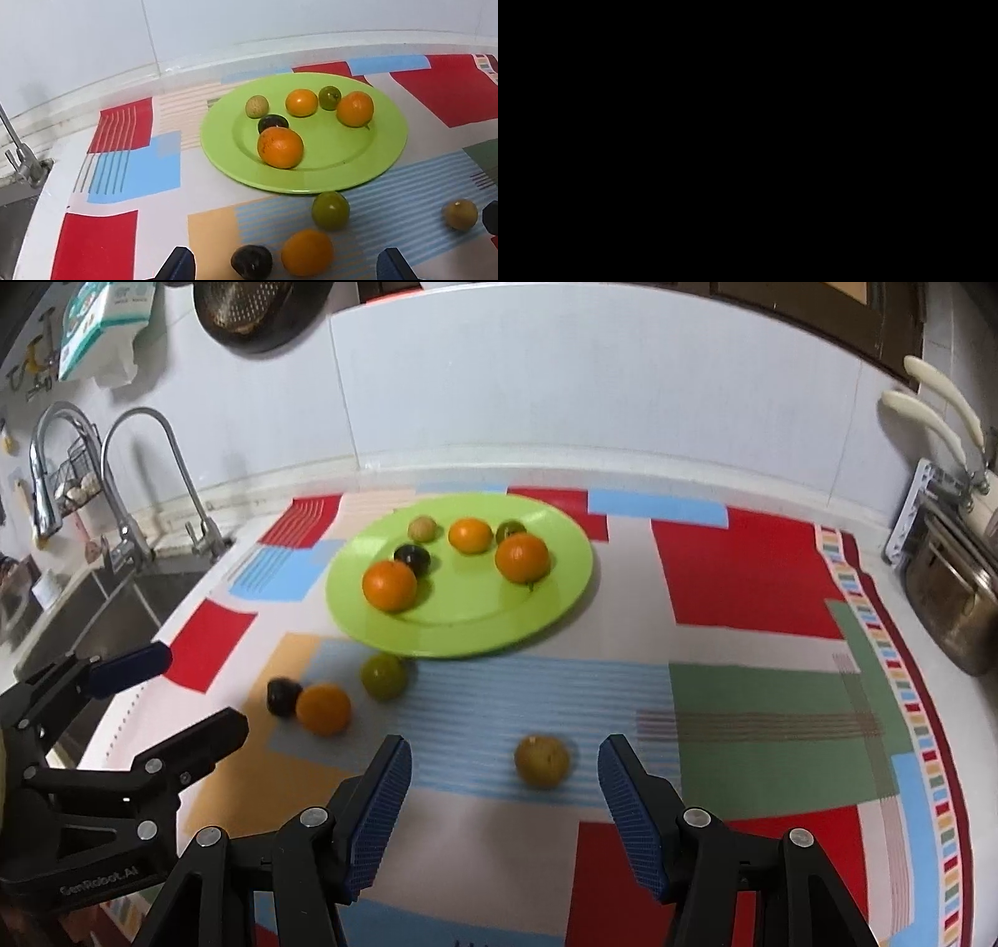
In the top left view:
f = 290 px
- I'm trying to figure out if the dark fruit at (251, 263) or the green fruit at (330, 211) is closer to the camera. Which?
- The dark fruit
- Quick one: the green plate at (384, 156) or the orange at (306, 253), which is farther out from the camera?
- The green plate
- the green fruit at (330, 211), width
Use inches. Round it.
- 1in
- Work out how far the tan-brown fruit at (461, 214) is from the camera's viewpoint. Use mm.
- 197mm
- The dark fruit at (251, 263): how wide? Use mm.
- 26mm
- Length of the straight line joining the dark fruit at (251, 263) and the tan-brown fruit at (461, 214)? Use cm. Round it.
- 16cm
